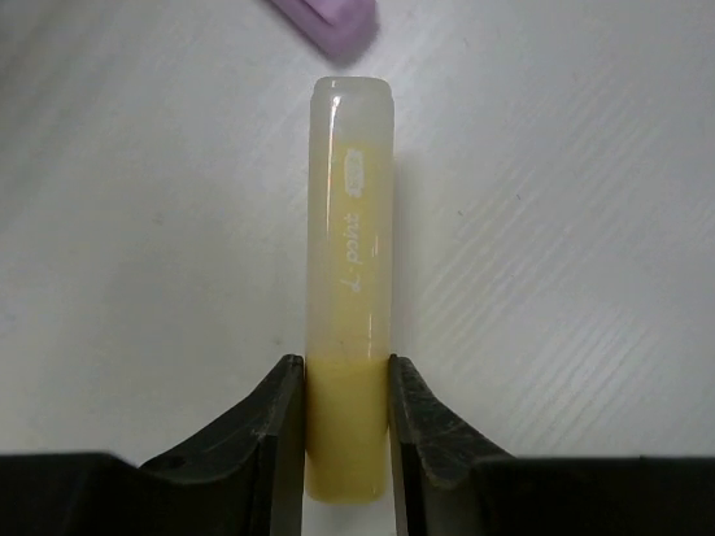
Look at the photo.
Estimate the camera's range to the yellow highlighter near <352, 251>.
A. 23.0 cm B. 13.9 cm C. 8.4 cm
B. 13.9 cm
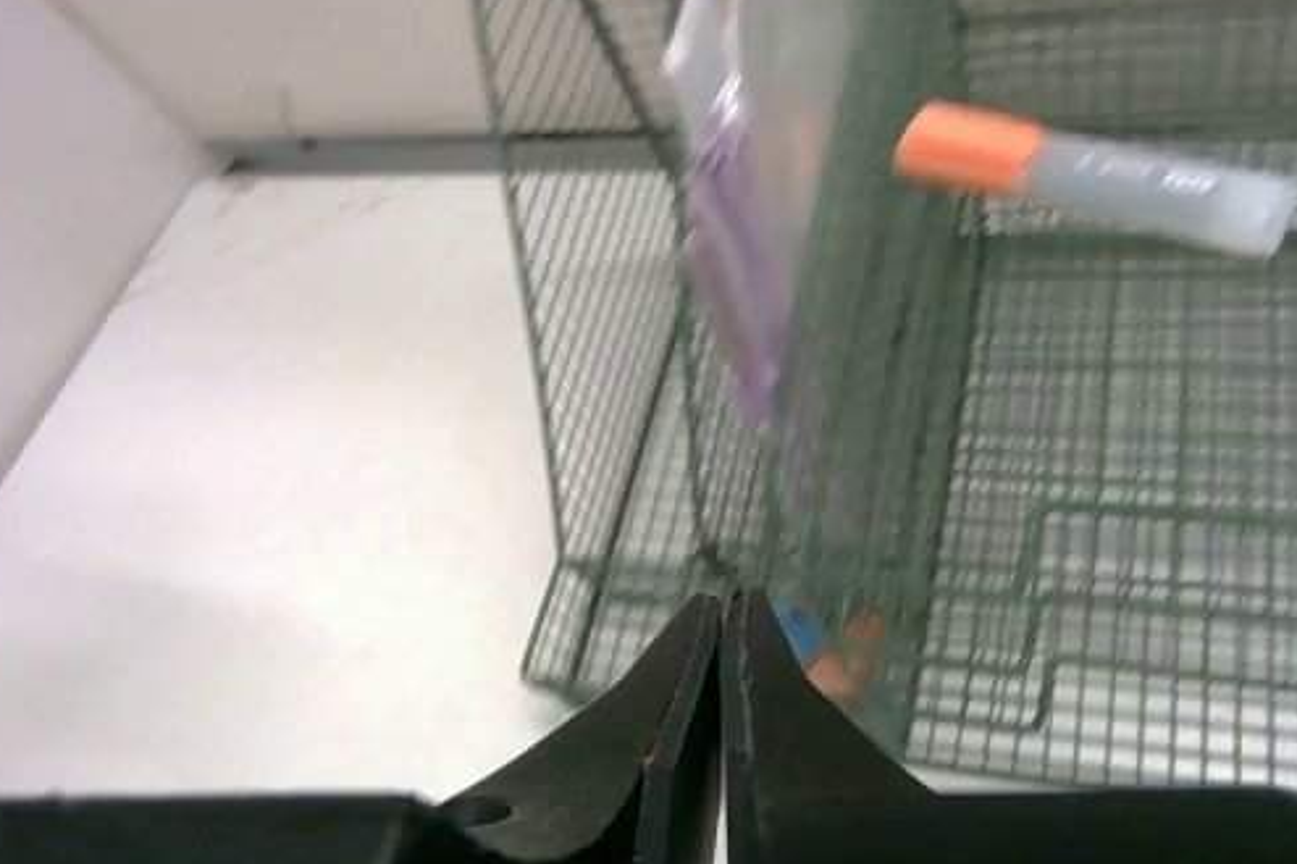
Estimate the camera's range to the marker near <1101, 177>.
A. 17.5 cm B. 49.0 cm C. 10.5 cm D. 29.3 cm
D. 29.3 cm
